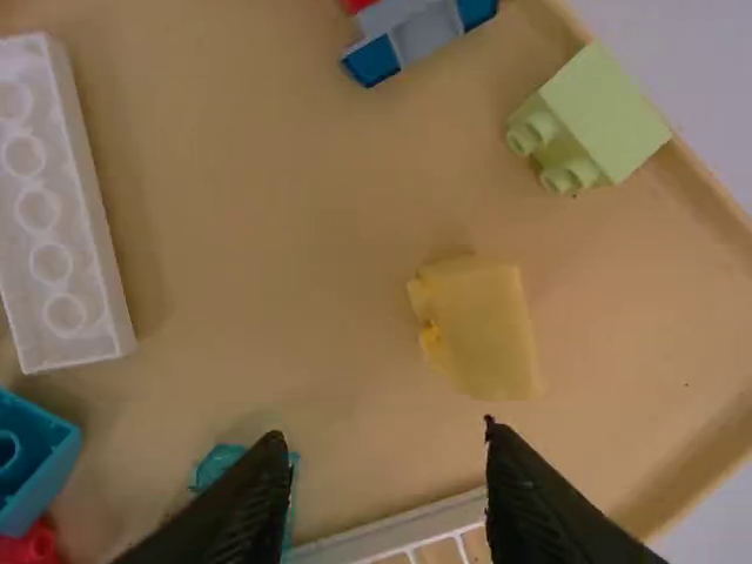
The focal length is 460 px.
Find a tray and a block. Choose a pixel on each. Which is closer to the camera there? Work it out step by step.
Tray: pixel (277, 194), depth ≈ 14.9 cm
Block: pixel (589, 126), depth ≈ 11.7 cm
Depths: 11.7 < 14.9
Closer: block
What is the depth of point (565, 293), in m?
0.153
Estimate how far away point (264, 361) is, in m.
0.155
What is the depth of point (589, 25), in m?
0.147
